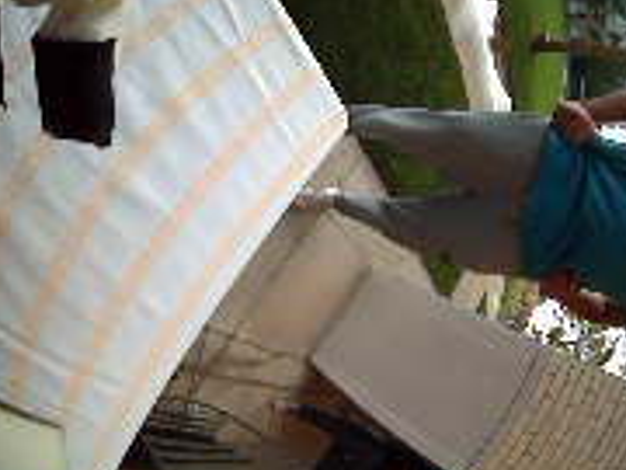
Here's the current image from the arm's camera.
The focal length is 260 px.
The estimated depth of pixel (332,419) from the camera is 1.60 m.
Pixel (363,367) sits 1.51 m from the camera.
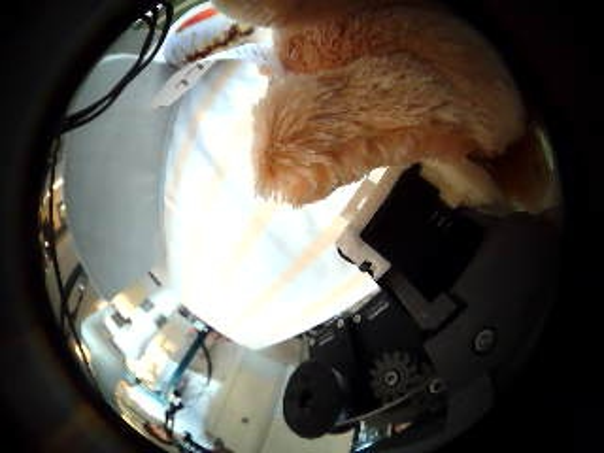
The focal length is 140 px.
The estimated depth of pixel (282,265) from the camera is 0.16 m.
Pixel (308,301) sits 0.18 m from the camera.
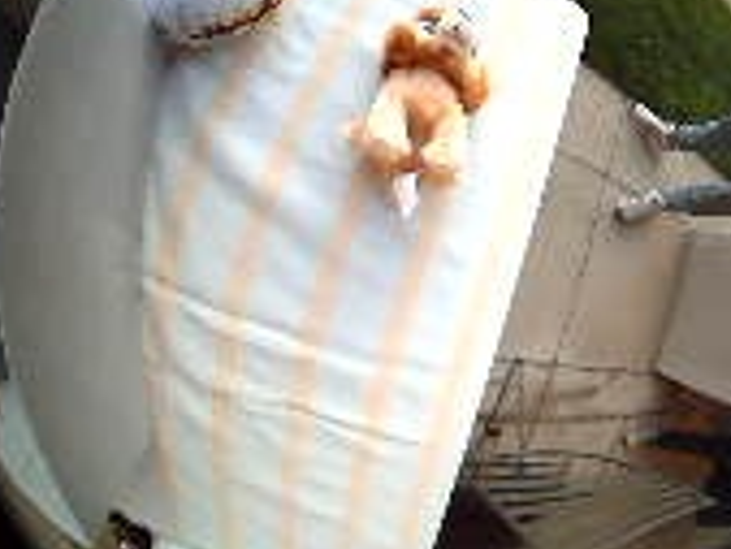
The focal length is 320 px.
The estimated depth of pixel (313,399) from the camera is 0.29 m.
Pixel (633,352) sits 1.16 m from the camera.
